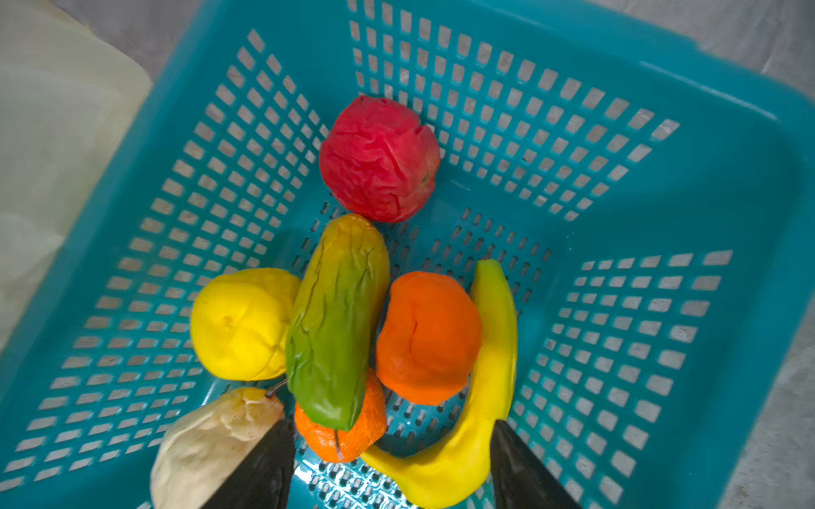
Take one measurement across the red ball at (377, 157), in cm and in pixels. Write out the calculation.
Actual size ≈ 7.0 cm
Edge pixels: (331, 131), (433, 190)
Size in the image = sqrt((433 - 331)^2 + (190 - 131)^2) = 118 px
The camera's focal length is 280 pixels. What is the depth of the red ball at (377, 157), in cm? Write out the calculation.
Distance from the camera = focal length * actual size / size in the image = 280 * 7.0 / 118 = 16.6 cm
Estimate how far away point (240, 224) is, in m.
0.20
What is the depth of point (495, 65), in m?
0.13
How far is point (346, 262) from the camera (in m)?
0.16
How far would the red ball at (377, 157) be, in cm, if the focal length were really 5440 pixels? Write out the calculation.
Distance from the camera = focal length * actual size / size in the image = 5440 * 7.0 / 118 = 322.7 cm
